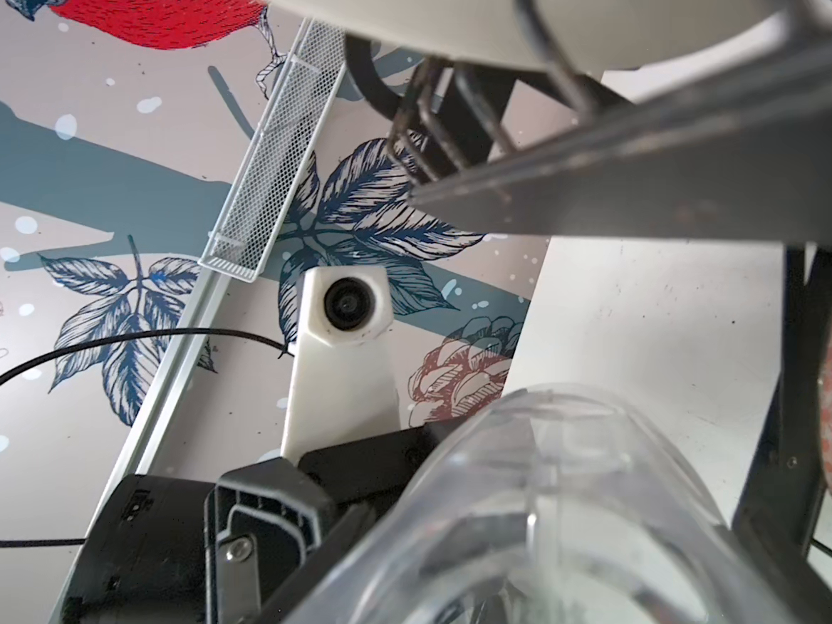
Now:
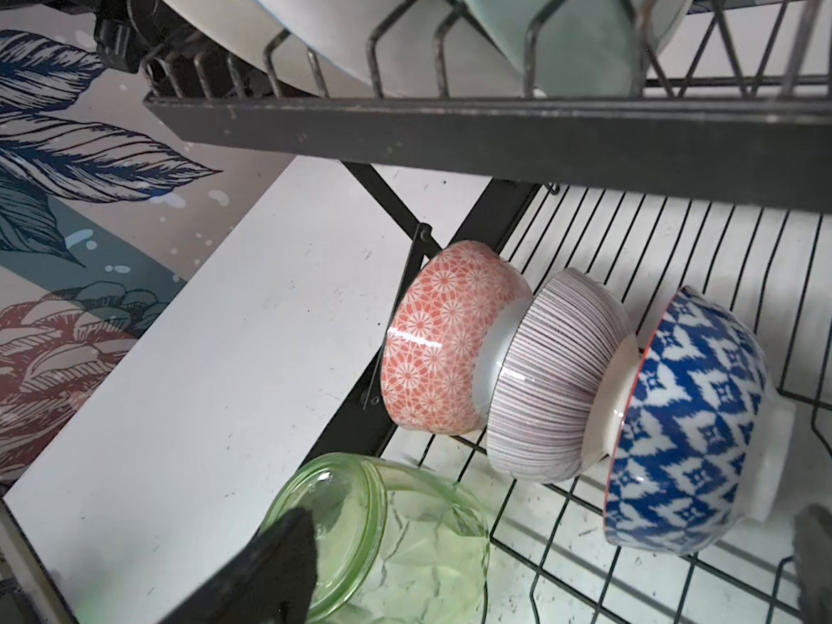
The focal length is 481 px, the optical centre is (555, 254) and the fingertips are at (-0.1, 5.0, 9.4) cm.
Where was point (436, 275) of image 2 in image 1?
out of view
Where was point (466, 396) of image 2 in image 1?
out of view
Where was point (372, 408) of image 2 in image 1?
[788, 469]
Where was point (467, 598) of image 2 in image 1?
out of view
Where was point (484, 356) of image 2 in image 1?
out of view
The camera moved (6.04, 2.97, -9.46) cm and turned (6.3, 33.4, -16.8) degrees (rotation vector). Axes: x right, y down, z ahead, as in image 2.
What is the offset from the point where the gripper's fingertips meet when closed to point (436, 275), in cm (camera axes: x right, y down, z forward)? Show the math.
Same point in image 1: out of view, so can't triangulate
Depth by eye: about 26.5 cm
Right of the camera = (x - centre x) * depth / focal length = (436 - 555) * 26.5 / 481 = -6.6 cm
Down from the camera = (y - centre y) * depth / focal length = (275 - 254) * 26.5 / 481 = 1.2 cm
Offset = (right, down, depth) - fingertips = (-6.6, 1.2, 26.5) - (-0.1, 5.0, 9.4) = (-6.5, -3.8, 17.1) cm
Between the fingers? no
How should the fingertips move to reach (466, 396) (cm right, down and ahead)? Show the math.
Same point in image 1: out of view, so can't triangulate
Depth by eye: about 26.0 cm
Right of the camera: about -4.8 cm
Down from the camera: about 7.2 cm
Offset = (right, down, depth) - fingertips = (-4.8, 7.2, 26.0) - (-0.1, 5.0, 9.4) = (-4.7, 2.2, 16.6) cm
Between the fingers? no
